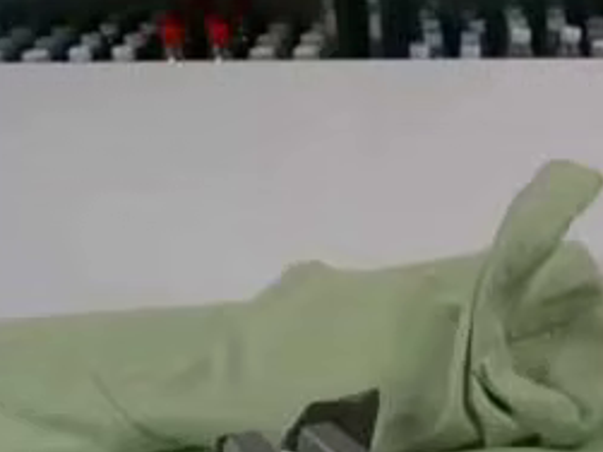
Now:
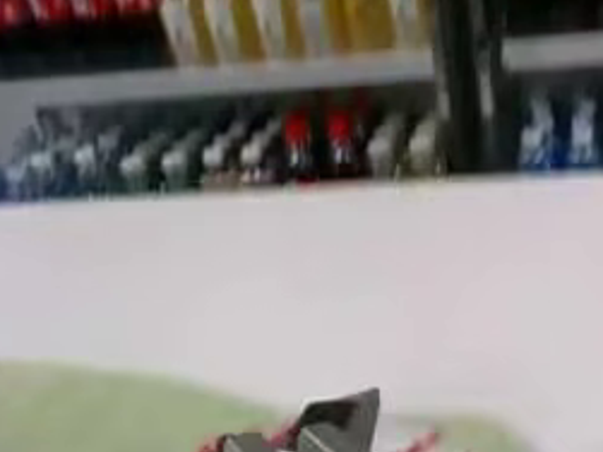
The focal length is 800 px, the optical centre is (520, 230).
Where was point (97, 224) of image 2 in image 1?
out of view
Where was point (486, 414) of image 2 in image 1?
[343, 260]
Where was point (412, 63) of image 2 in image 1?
out of view
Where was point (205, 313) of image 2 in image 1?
[60, 172]
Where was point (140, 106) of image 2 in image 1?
out of view
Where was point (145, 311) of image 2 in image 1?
out of view
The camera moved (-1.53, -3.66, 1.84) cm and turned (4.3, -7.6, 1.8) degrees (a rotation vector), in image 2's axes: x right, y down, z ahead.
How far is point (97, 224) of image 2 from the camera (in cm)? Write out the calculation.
Match in image 1: out of view, so can't triangulate
Estimated depth ≈ 56.0 cm
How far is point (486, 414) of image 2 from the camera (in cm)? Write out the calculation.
Match in image 1: (343, 260)
Lens distortion: small
Without the rotation = (343, 260) rotated by (-4.3, 7.6, -1.8) degrees = (453, 323)
Disparity in y = 323 − 414 = -91 px
Pixels from centre = 323 − 230 = 93 px
Depth = (focal length × move down − pixels from centre × move ahead) ÷ disparity = (800 × (-3.66) − 93 × 1.84) ÷ (-91) = (-2928 − 171.12) ÷ (-91) = -3099.12 ÷ (-91) = 34.1 cm
